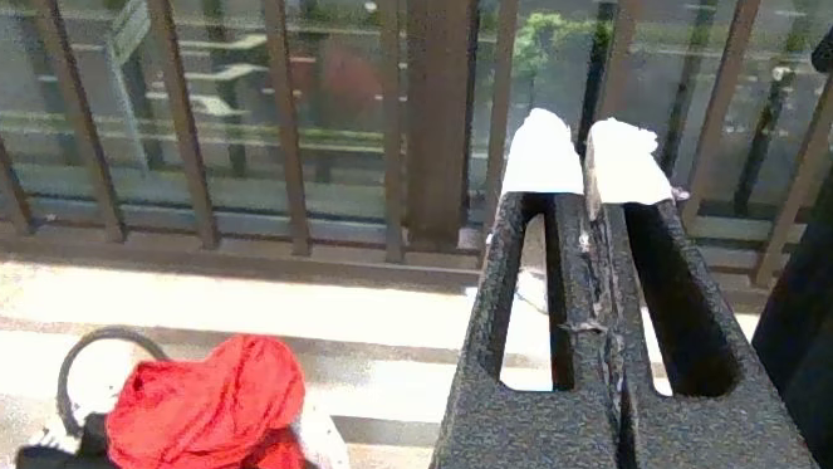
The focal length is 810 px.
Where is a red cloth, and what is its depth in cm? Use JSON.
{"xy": [201, 418], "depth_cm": 87.0}
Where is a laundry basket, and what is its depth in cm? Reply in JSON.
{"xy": [319, 436], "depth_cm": 92.6}
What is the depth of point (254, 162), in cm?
111.0
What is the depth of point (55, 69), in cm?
102.0
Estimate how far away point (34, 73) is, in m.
1.03
